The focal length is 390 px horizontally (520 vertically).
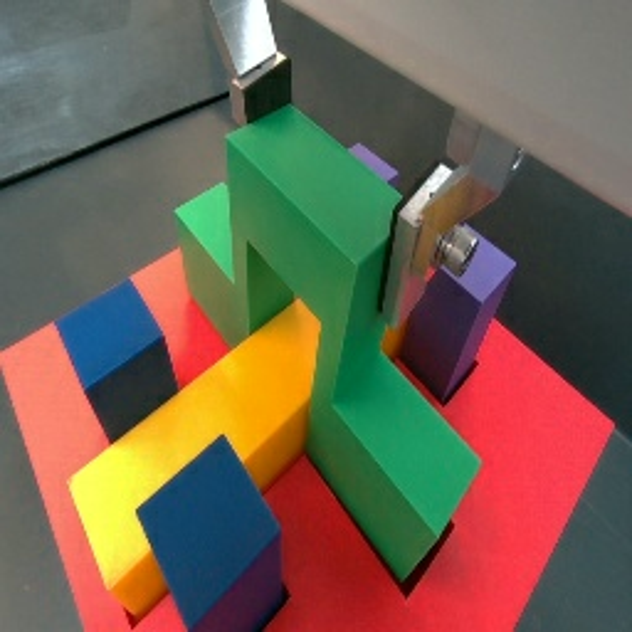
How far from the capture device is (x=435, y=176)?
10.5 cm

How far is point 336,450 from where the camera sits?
153mm

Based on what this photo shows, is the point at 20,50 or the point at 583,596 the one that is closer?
the point at 583,596

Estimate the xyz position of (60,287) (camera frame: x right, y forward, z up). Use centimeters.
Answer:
(-19.3, 29.7, 1.6)

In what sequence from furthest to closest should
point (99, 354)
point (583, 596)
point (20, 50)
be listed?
point (20, 50) > point (583, 596) > point (99, 354)

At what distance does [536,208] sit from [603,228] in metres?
0.040

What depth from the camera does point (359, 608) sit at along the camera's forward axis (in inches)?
5.84

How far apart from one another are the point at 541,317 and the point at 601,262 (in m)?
0.046

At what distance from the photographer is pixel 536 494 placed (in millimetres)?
175

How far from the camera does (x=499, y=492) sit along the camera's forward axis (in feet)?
0.574

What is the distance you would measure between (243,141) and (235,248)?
0.037 metres

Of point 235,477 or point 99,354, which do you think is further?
point 99,354

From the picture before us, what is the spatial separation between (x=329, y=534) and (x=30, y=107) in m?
0.407

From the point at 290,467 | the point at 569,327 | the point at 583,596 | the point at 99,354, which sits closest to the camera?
the point at 99,354

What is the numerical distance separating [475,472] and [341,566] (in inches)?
2.40

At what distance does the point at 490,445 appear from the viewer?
187 mm

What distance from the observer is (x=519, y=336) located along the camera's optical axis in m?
0.293

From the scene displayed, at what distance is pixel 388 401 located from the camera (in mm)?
144

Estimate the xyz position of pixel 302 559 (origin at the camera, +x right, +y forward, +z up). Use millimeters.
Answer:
(-3, 156, -75)

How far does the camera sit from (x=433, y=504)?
0.124m

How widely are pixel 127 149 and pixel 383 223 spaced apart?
1.232ft

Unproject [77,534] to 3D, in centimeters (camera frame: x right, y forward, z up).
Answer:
(-9.5, 15.6, -6.7)

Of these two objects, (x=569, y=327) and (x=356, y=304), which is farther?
(x=569, y=327)
